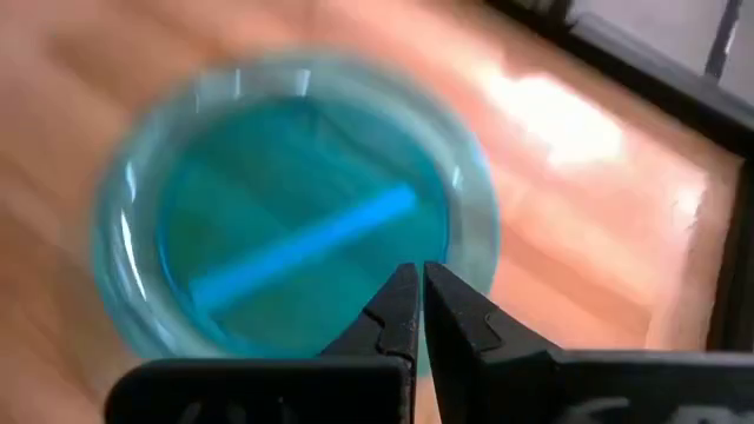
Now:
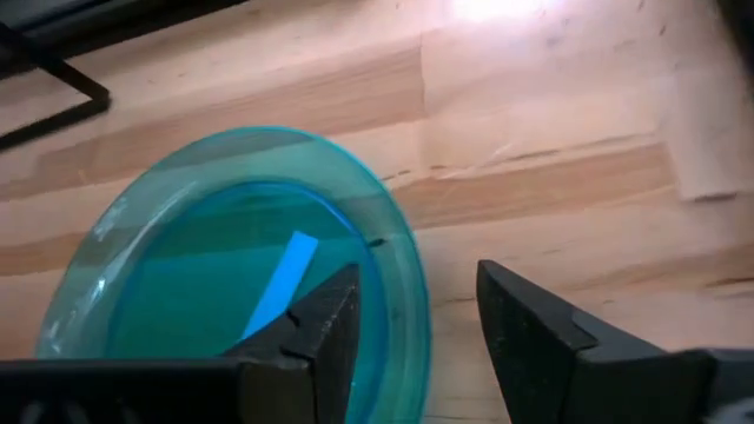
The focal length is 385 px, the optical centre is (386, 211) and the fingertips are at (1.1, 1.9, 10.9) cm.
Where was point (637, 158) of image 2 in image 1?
[632, 309]
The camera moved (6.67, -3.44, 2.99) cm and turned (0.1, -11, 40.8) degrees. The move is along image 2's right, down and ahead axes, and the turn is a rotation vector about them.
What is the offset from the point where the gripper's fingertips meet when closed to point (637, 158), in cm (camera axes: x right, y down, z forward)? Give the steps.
Same point in image 1: (632, 309)
Lens distortion: small
Corrected for the turn = (632, 309) rotated by (-0.1, 11, -40.8) degrees = (753, 82)
Parallax in x = 753 - 637 = 116 px
Pixels from centre = 753 - 386 = 367 px
Depth = (focal length * move right - pixels from centre * move ahead) / parallax = (385 * 6.67 - 367 * 2.99) / 116 = (2567.95 - 1097.33) / 116 = 1470.62 / 116 = 12.7 cm
Right of the camera = (x - centre x) * depth / focal length = (637 - 386) * 12.7 / 385 = 8.3 cm
Down from the camera = (y - centre y) * depth / focal length = (158 - 211) * 12.7 / 385 = -1.7 cm
Offset = (right, down, depth) - fingertips = (8.3, -1.7, 12.7) - (1.1, 1.9, 10.9) = (7.2, -3.6, 1.8) cm
Would the fingertips close on that exact spot? no
